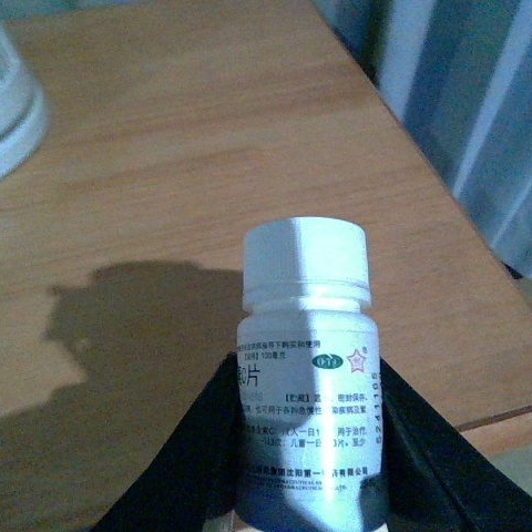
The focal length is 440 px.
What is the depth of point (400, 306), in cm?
18.9
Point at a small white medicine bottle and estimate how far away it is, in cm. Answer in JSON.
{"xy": [306, 340], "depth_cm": 8.0}
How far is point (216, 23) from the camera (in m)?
0.343
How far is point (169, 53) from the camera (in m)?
0.319
